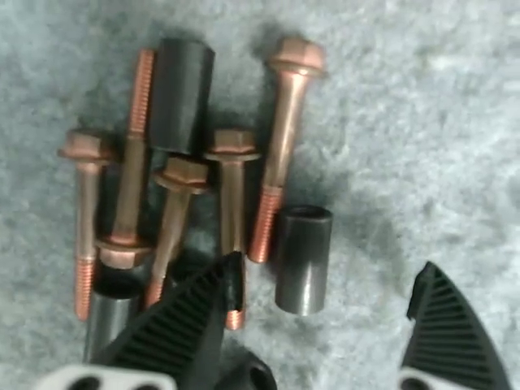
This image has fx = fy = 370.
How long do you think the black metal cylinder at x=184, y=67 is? Somewhere around 1.3 inches.
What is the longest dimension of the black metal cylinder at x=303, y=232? around 1.5 inches
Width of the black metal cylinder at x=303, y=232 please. Somewhere near 0.7 inches.
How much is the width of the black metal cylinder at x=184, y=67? Best guess: 0.7 inches.
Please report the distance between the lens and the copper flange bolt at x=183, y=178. Roughly 4.7 inches from the viewpoint.
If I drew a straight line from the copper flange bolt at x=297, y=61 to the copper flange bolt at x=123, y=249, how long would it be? Somewhere around 3.4 inches.
